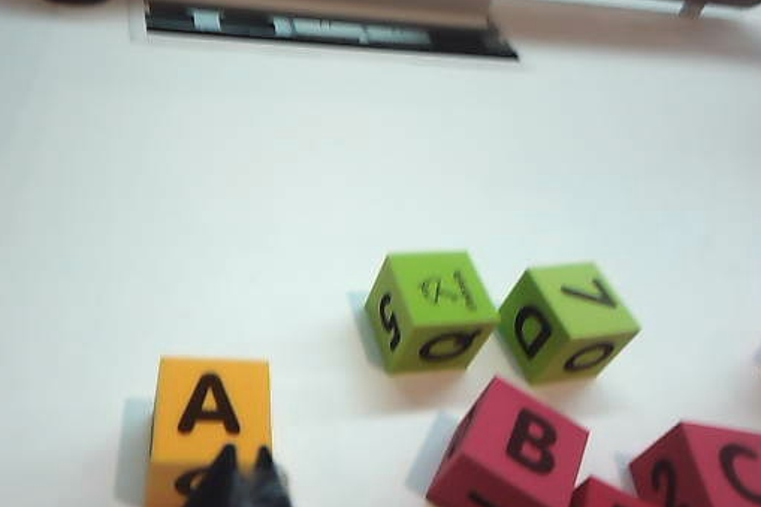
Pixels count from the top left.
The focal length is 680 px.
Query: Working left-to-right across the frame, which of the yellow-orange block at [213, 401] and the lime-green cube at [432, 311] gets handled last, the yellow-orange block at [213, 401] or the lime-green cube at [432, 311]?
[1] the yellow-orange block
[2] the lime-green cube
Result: [2]
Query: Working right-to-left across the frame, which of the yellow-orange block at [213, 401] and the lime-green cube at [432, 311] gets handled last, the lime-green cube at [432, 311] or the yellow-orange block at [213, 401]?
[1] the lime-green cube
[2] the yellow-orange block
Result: [2]
